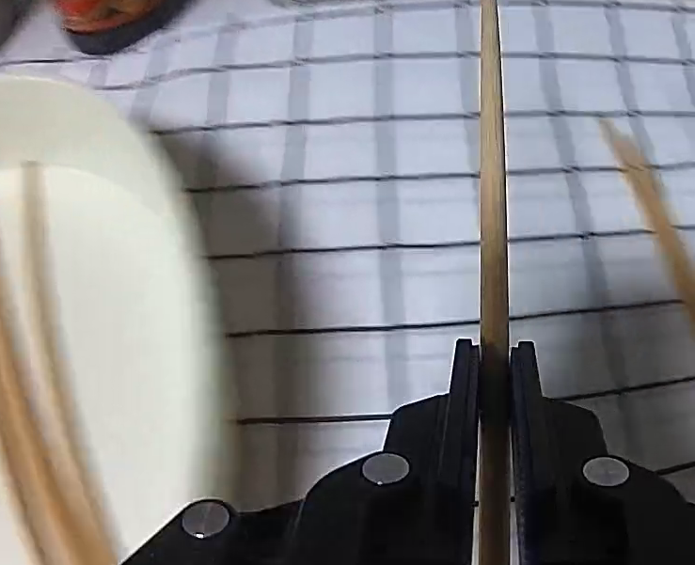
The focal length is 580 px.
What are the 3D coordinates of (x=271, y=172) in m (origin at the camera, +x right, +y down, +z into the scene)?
(-0.040, -0.055, 0.290)

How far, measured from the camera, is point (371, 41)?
12.18 inches

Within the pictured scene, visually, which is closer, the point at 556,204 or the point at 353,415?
the point at 353,415

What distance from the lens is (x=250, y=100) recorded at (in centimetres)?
30.9

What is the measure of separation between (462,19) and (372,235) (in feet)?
0.474

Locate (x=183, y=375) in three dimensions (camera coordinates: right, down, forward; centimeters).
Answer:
(-6.7, 3.8, 22.4)

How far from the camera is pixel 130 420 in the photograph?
8.58 inches

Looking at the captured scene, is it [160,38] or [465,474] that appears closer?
[465,474]

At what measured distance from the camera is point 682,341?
22.8 centimetres

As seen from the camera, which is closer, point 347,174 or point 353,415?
point 353,415

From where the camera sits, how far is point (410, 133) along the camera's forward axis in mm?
293

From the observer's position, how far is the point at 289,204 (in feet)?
0.923

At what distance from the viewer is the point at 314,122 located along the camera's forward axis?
301mm

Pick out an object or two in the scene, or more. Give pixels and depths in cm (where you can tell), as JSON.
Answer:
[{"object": "plate", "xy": [136, 186]}, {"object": "checked cloth", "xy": [325, 186], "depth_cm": 28.4}]

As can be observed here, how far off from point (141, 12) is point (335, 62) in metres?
0.143

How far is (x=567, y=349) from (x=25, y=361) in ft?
0.792

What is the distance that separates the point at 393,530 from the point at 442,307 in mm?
180

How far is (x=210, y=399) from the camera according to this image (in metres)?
0.187
